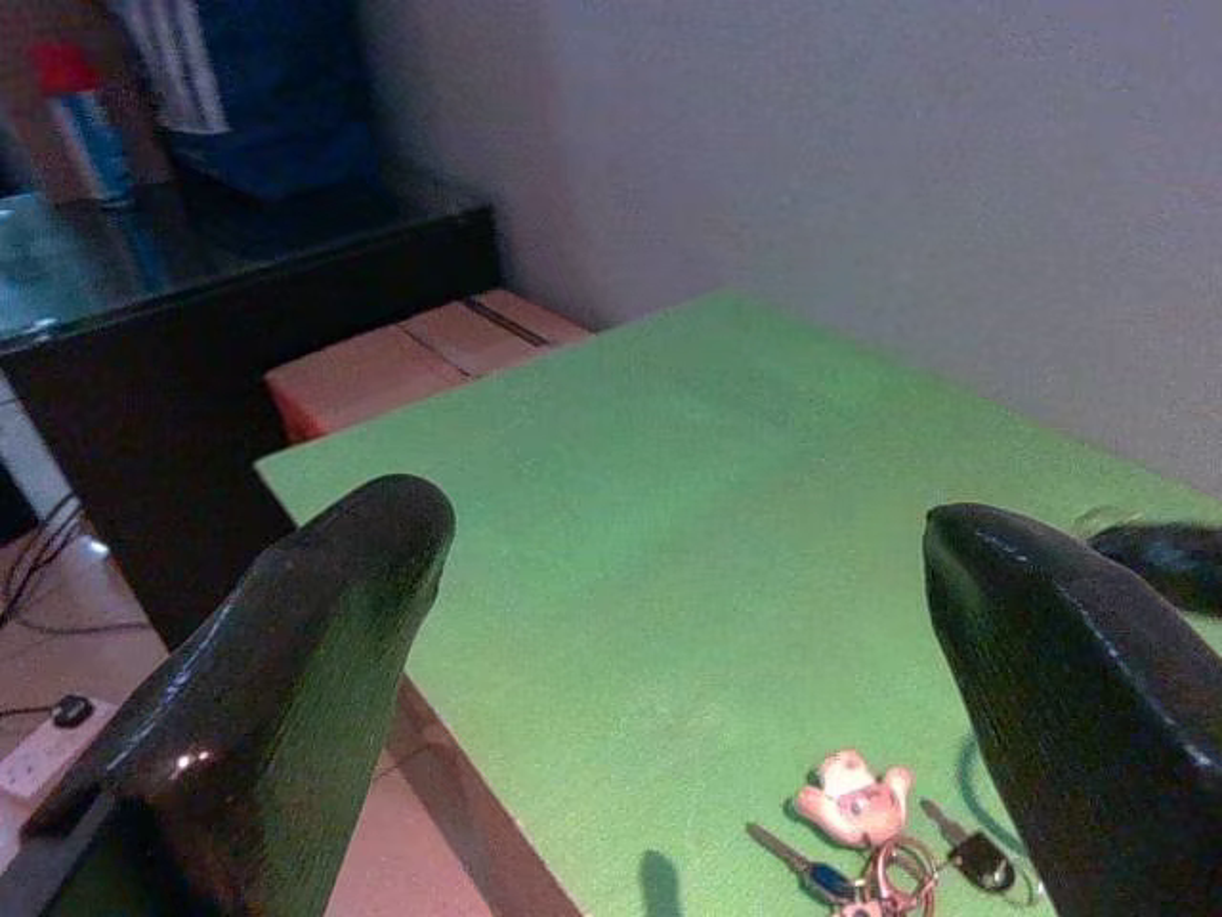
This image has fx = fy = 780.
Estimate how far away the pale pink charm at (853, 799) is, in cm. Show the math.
Actual span ≈ 3.1 cm
Opposite edges: (839, 841), (866, 765)
Span in the image = √((866 − 839)² + (841 − 765)²) = 81 px
Depth = focal length × actual span / span in the image = 780 × 3.1 / 81 = 29.9 cm
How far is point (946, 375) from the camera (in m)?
0.58
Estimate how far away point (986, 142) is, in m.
0.49
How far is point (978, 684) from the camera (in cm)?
8.6
